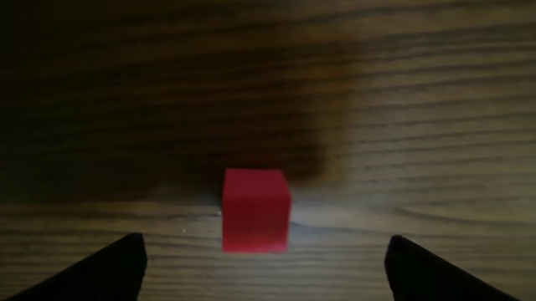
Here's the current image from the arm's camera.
How much must you move, and which ways, to put your fingers on the red cube? Reply in plain English.
0.3 cm to the left, 1.0 cm up and 1.0 cm forward from the fingertips.

